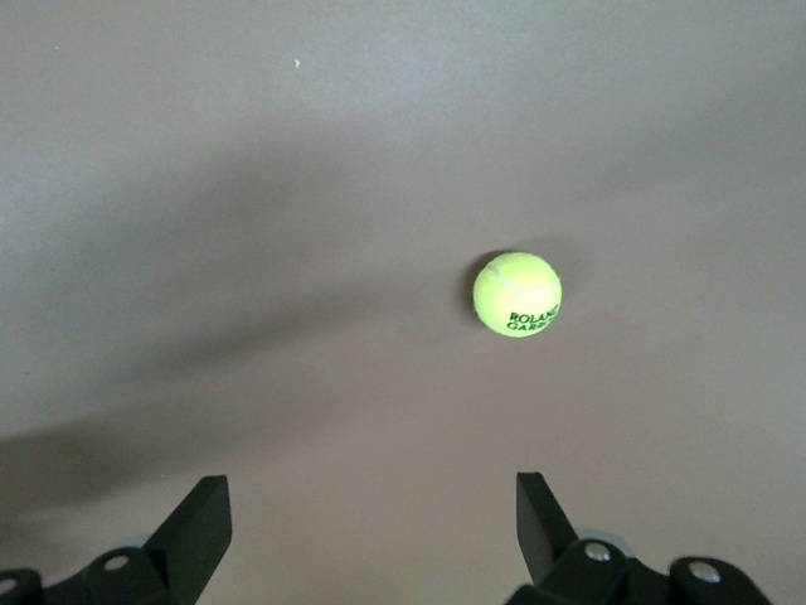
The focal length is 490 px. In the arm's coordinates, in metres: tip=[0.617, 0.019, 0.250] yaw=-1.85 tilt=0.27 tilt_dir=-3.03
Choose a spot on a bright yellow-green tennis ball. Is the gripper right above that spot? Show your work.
Bright yellow-green tennis ball: pixel (516, 294)
Spot straight below the gripper: (356, 270)
Error right in the picture ≈ 0.115 m
Error up in the picture ≈ -0.006 m
Picture right, in the arm's axes = (cos(yaw), sin(yaw)) = (cos(-1.85), sin(-1.85)) = (-0.276, -0.961)
Picture up, in the arm's axes = (-sin(yaw), cos(yaw)) = (0.961, -0.276)
Move = error right * picture right + error up * picture up = 0.115 * (-0.276, -0.961) + (-0.006) * (0.961, -0.276) = (-0.038, -0.109) m
Goal = tip + move = (0.617, 0.019) + (-0.038, -0.109) = (0.579, -0.090) m
Distance to move = sqrt((-0.038)^2 + (-0.109)^2) = 0.115 m
Lined up (within 0.02 m)? 0.115 >= 0.02, so no
